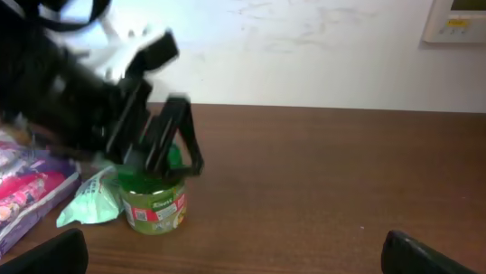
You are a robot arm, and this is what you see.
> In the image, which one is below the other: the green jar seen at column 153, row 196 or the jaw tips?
In the image, the jaw tips are below the green jar seen at column 153, row 196.
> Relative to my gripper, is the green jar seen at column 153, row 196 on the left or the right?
That's left.
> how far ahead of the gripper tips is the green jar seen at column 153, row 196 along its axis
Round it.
6 in forward.
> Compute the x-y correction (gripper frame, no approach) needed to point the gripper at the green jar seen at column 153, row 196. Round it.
Move 3 in left and 4 in down.
